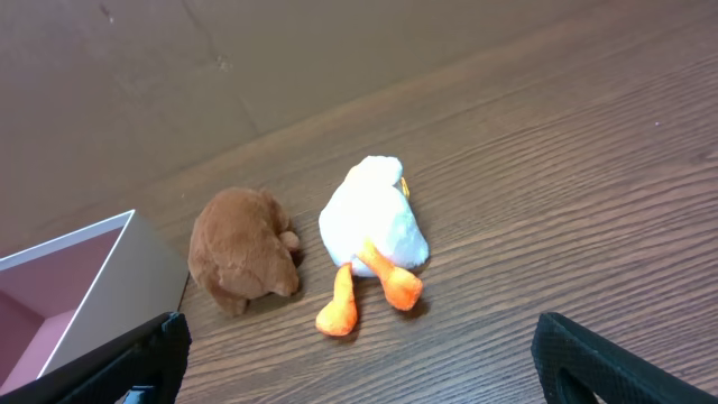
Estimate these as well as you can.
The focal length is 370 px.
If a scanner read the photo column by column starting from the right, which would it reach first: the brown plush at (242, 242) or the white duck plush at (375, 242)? the white duck plush
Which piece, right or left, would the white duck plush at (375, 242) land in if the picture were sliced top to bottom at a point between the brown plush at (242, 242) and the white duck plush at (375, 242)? right
